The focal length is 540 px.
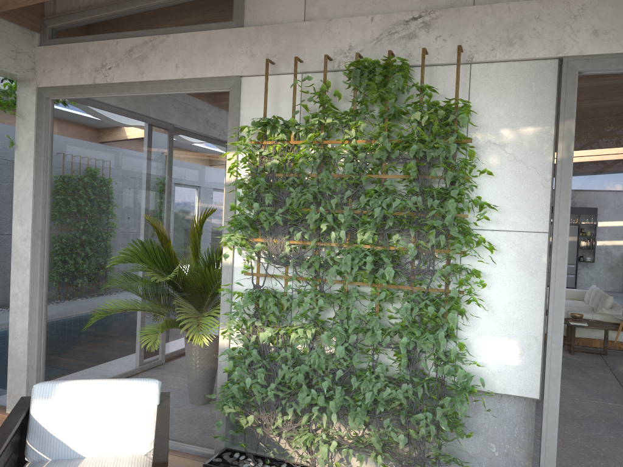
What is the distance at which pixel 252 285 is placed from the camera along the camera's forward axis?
3666 millimetres

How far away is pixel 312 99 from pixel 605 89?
1.63 m

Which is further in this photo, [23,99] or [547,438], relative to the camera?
[23,99]

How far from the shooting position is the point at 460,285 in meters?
3.08

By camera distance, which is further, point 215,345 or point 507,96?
point 215,345

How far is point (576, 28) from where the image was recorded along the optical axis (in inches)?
115

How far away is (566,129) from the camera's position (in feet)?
9.71

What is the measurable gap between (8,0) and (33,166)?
1.23 meters

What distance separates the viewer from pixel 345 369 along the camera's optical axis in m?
3.30

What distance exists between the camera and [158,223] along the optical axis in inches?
156

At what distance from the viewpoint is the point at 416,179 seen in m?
3.13

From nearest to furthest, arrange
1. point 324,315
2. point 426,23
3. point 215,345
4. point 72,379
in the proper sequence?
point 426,23 → point 324,315 → point 215,345 → point 72,379

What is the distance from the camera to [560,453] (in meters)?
3.02

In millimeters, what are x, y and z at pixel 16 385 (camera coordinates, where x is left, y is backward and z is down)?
(2396, -4386, 1234)

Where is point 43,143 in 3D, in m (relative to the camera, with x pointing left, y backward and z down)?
(2.13, -4.29, -0.71)

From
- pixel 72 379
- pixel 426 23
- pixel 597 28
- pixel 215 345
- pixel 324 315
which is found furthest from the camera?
pixel 72 379

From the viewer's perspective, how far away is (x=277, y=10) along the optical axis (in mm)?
3592

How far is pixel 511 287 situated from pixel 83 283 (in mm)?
3131

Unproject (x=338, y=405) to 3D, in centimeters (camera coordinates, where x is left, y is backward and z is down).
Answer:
(-16, -325, 104)

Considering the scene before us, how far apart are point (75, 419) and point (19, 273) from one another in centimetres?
202

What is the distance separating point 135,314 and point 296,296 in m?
1.32

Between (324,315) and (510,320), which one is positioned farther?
(324,315)

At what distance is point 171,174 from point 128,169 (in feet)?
1.26
